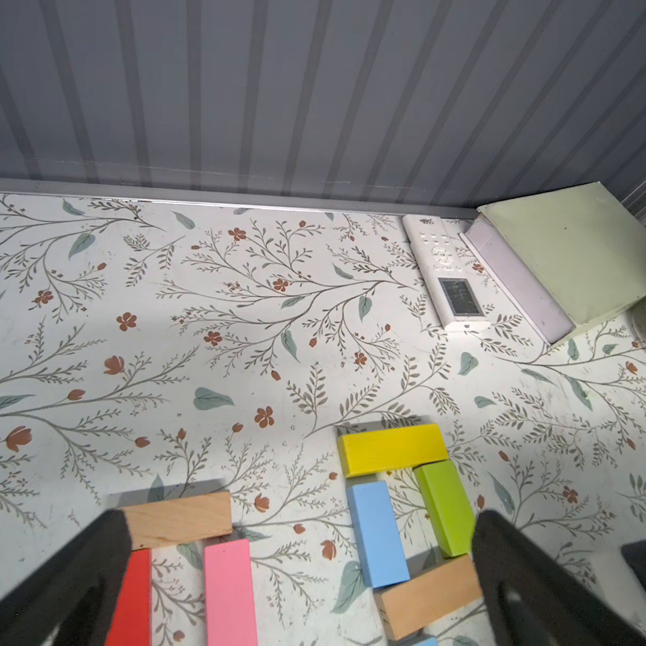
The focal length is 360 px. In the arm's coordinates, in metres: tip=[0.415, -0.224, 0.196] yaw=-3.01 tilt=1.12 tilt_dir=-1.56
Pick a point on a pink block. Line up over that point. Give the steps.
Pink block: pixel (229, 568)
Going straight down, the gripper lands at: (234, 573)
Offset right in the image ≈ -0.003 m
Offset up in the image ≈ 0.002 m
Image right, in the arm's axes = (cos(yaw), sin(yaw)) = (cos(-3.01), sin(-3.01)) = (-0.991, -0.131)
Image up, in the arm's axes = (-sin(yaw), cos(yaw)) = (0.131, -0.991)
Move = offset right × image right + offset up × image up = -0.003 × (-0.991, -0.131) + 0.002 × (0.131, -0.991) = (0.003, -0.002) m
Goal = tip + move = (0.415, -0.224) + (0.003, -0.002) = (0.418, -0.226) m
Distance to move = √(0.003² + (-0.002)²) = 0.004 m
Lined up before the move (within 0.02 m)? 0.004 < 0.02, so yes
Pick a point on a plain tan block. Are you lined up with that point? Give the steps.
Plain tan block: pixel (178, 521)
Going straight down, the gripper lands at: (234, 573)
Offset right in the image ≈ -0.038 m
Offset up in the image ≈ 0.026 m
Image right, in the arm's axes = (cos(yaw), sin(yaw)) = (cos(-3.01), sin(-3.01)) = (-0.991, -0.131)
Image up, in the arm's axes = (-sin(yaw), cos(yaw)) = (0.131, -0.991)
Move = offset right × image right + offset up × image up = -0.038 × (-0.991, -0.131) + 0.026 × (0.131, -0.991) = (0.041, -0.021) m
Goal = tip + move = (0.415, -0.224) + (0.041, -0.021) = (0.456, -0.245) m
Distance to move = √(0.041² + (-0.021)²) = 0.046 m
Lined up (within 0.02 m)? 0.046 ≥ 0.02, so no
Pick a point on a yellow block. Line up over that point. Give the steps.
Yellow block: pixel (372, 451)
Going straight down, the gripper lands at: (234, 573)
Offset right in the image ≈ 0.101 m
Offset up in the image ≈ 0.076 m
Image right, in the arm's axes = (cos(yaw), sin(yaw)) = (cos(-3.01), sin(-3.01)) = (-0.991, -0.131)
Image up, in the arm's axes = (-sin(yaw), cos(yaw)) = (0.131, -0.991)
Move = offset right × image right + offset up × image up = 0.101 × (-0.991, -0.131) + 0.076 × (0.131, -0.991) = (-0.090, -0.089) m
Goal = tip + move = (0.415, -0.224) + (-0.090, -0.089) = (0.325, -0.313) m
Distance to move = √((-0.090)² + (-0.089)²) = 0.127 m
Lined up before the move (within 0.02 m)? 0.127 ≥ 0.02, so no
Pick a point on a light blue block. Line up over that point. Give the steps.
Light blue block: pixel (380, 548)
Going straight down, the gripper lands at: (234, 573)
Offset right in the image ≈ 0.099 m
Offset up in the image ≈ 0.014 m
Image right, in the arm's axes = (cos(yaw), sin(yaw)) = (cos(-3.01), sin(-3.01)) = (-0.991, -0.131)
Image up, in the arm's axes = (-sin(yaw), cos(yaw)) = (0.131, -0.991)
Move = offset right × image right + offset up × image up = 0.099 × (-0.991, -0.131) + 0.014 × (0.131, -0.991) = (-0.096, -0.027) m
Goal = tip + move = (0.415, -0.224) + (-0.096, -0.027) = (0.319, -0.251) m
Distance to move = √((-0.096)² + (-0.027)²) = 0.100 m
Lined up before the move (within 0.02 m)? 0.100 ≥ 0.02, so no
